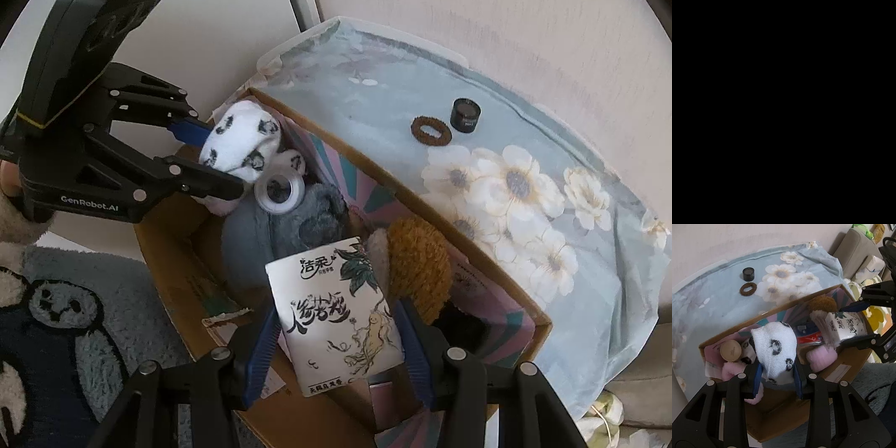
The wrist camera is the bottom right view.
**Question:** Depth comparison between the point at [704, 345] and the wooden lid seen at [731, 350]: which is farther?
**Answer:** The wooden lid seen at [731, 350].

**Question:** For this image, is the camera closer to the floral cloth seen at [717, 296] or not, when compared with the cardboard box seen at [751, 320]?
**Answer:** No.

**Question:** farther from camera: the black jar seen at [748, 274] or the point at [805, 260]?
**Answer:** The point at [805, 260].

**Question:** Which is the more faraway one, the point at [706, 407] or the point at [752, 371]?
**Answer:** The point at [752, 371].

**Question:** From the camera's viewpoint, is the point at [751, 269] closer in than the point at [795, 252]?
**Answer:** Yes.

**Question:** Work out how far the point at [694, 350] is from the camera's viewpoint. I need it in meters.
**Answer:** 0.217 m.

